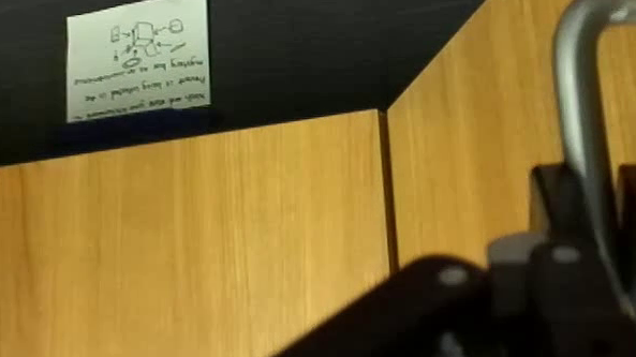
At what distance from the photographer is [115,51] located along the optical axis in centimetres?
87.9

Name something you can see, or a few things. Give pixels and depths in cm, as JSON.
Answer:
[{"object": "metal cabinet handle", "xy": [583, 91], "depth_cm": 15.0}, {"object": "closed door", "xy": [92, 263], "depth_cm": 49.5}]

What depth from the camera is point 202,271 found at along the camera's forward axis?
1.518ft

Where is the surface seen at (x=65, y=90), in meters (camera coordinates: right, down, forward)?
(-0.264, -0.096, 0.898)

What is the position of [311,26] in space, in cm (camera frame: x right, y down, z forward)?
(-0.5, -15.5, 80.5)

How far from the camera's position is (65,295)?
0.500 metres

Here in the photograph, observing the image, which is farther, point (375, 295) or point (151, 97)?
point (151, 97)

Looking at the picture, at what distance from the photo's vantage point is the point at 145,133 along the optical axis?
0.839 metres

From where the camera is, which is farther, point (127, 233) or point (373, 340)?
point (127, 233)

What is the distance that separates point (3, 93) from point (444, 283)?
0.894 metres

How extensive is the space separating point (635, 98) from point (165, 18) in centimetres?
73.7

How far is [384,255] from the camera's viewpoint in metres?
0.420

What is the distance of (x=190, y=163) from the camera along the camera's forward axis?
1.566 feet

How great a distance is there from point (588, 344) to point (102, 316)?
1.398 ft

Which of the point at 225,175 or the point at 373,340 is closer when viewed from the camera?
the point at 373,340

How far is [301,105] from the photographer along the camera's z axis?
79.4 cm

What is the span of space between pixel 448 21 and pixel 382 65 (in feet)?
0.257

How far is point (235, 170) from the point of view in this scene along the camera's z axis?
46.4 cm
